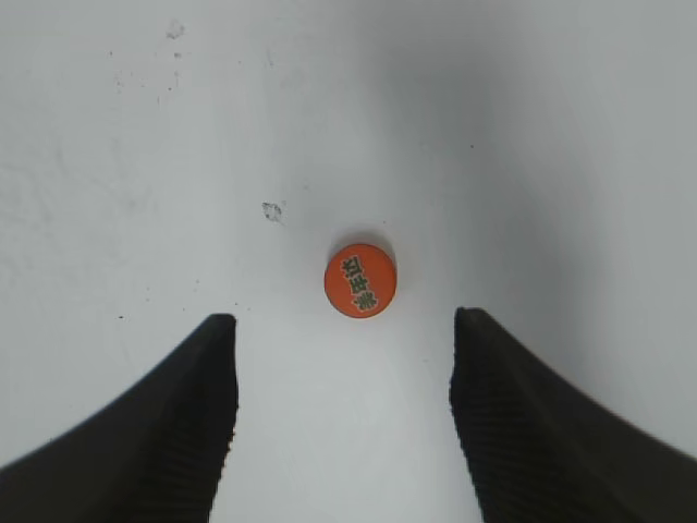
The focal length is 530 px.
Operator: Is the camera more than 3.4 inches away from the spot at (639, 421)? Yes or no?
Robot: Yes
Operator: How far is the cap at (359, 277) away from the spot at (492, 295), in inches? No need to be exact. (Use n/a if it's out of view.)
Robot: 2
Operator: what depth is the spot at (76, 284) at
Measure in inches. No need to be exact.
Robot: 9
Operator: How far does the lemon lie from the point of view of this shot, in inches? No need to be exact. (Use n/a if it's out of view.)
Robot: n/a
